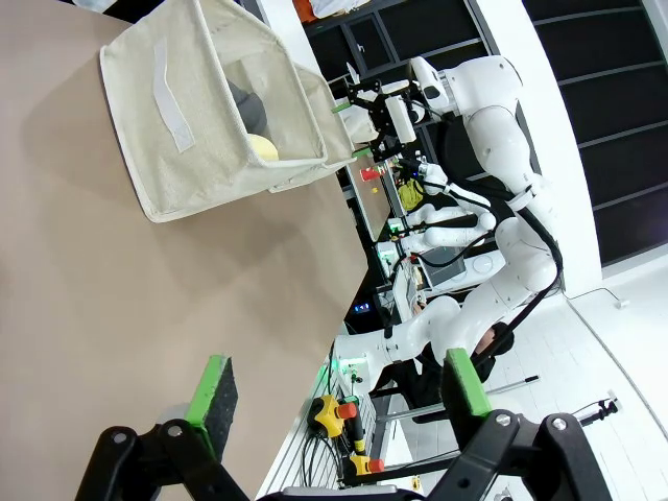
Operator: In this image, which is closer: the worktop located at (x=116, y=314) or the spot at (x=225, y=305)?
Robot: The worktop located at (x=116, y=314)
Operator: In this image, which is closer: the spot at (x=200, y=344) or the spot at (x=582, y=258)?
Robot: The spot at (x=200, y=344)
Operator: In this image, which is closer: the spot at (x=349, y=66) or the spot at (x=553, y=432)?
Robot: The spot at (x=553, y=432)
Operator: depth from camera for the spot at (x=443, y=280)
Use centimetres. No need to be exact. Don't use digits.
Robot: Three hundred ninety-five centimetres
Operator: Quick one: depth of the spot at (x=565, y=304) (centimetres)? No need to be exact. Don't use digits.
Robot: Three hundred eighty centimetres
